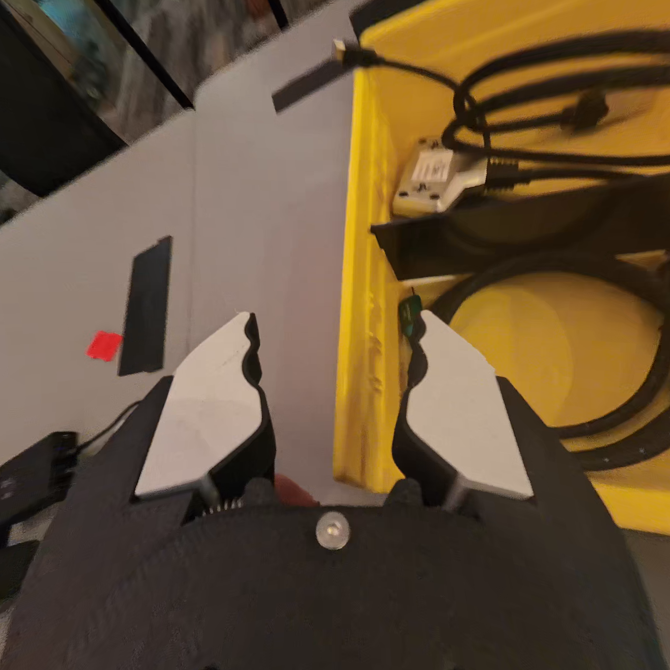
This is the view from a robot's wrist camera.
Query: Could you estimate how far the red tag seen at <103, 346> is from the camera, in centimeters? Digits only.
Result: 37.6
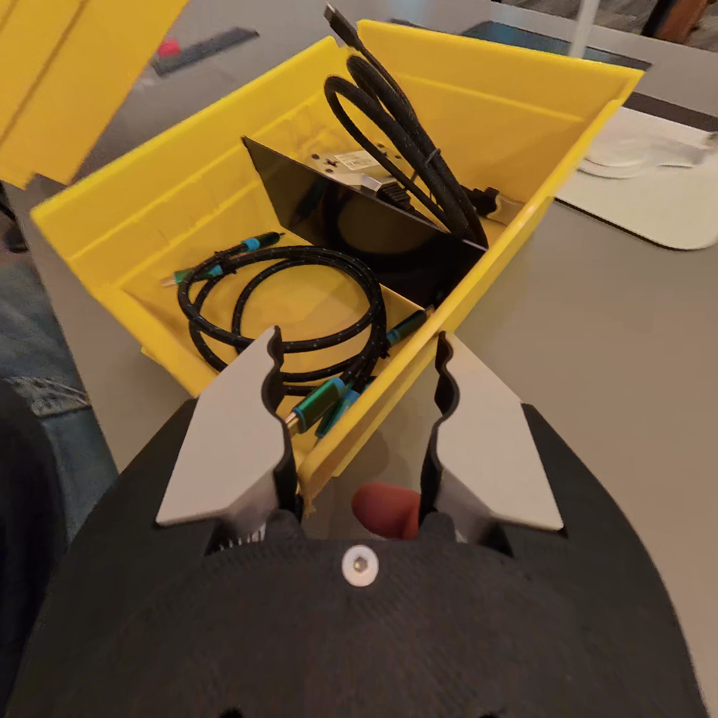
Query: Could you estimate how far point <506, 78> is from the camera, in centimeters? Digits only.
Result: 19.8
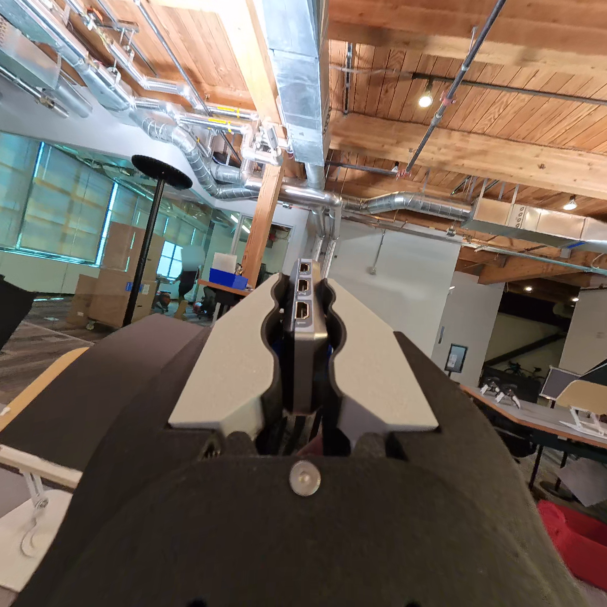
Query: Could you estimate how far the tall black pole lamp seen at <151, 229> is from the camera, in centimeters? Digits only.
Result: 192.4
